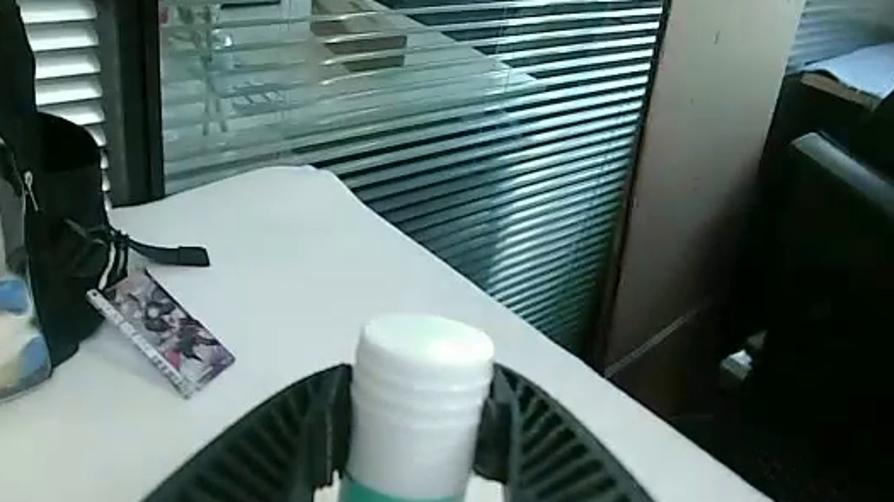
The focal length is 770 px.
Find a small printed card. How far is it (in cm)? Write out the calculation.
Location: (172, 339)
Edges: (116, 284), (212, 378)
Apparent size = √((212 - 116)² + (378 - 284)²) = 134 px
Physical size ≈ 9.7 cm
Depth = focal length × physical size / apparent size = 770 × 9.7 / 134 = 55.7 cm
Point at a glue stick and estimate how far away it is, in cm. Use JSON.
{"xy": [423, 368], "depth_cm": 12.0}
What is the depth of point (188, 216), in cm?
68.7
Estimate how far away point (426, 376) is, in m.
0.120
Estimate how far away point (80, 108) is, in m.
0.664
